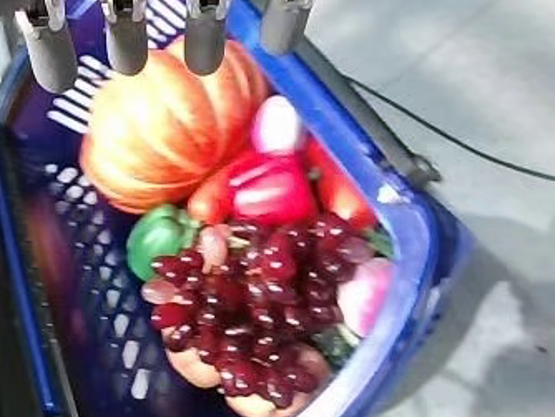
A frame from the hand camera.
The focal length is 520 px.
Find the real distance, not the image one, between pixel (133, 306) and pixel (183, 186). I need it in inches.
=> 5.2 inches
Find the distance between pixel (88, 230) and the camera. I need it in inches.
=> 20.1 inches
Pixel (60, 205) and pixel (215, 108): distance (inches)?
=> 7.3 inches
